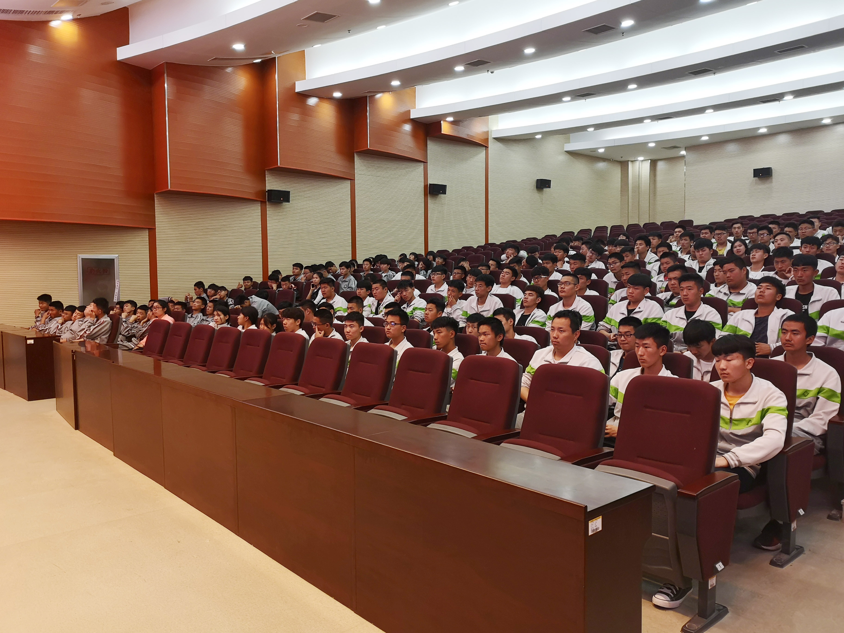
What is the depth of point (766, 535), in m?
3.602
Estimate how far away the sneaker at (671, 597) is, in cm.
305.9
